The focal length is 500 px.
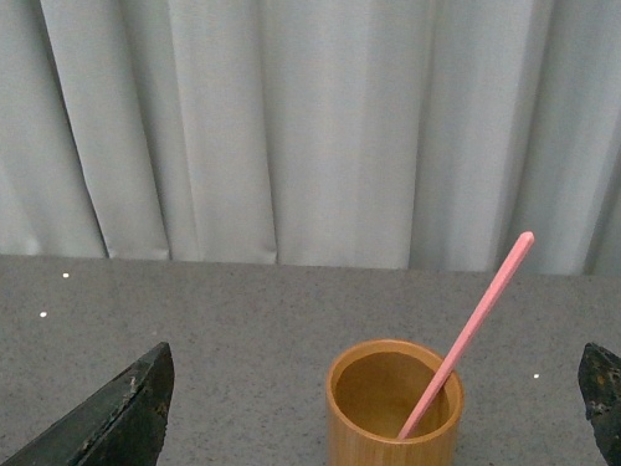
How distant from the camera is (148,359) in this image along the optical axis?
0.09 metres

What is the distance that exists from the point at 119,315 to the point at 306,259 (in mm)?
235

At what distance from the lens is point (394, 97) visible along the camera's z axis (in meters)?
0.52

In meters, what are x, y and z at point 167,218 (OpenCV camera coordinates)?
(-0.182, -0.019, 0.635)

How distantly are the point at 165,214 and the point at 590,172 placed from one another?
1.687 feet

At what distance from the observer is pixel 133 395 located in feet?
0.27

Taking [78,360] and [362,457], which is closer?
[362,457]

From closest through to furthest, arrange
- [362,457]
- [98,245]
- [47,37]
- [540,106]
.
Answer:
[362,457] < [47,37] < [540,106] < [98,245]

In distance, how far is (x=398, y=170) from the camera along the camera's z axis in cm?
56.9

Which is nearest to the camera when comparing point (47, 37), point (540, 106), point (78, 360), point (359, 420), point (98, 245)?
point (359, 420)

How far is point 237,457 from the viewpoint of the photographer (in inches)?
15.47

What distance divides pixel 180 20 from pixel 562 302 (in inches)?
20.08

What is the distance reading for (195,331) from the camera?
0.53 metres

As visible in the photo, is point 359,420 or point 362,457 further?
point 359,420

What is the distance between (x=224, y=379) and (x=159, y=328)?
4.32 inches

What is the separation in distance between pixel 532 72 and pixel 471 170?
0.401 ft

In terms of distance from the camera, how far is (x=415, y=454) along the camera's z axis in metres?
0.27

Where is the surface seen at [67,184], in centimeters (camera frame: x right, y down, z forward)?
(-29.1, -5.8, 60.1)

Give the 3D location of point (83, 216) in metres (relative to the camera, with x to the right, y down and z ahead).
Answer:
(-0.283, -0.020, 0.624)

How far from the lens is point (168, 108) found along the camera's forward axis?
56.6cm

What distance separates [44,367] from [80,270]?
169mm

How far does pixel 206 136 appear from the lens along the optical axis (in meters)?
0.55

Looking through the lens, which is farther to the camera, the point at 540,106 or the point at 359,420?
the point at 540,106
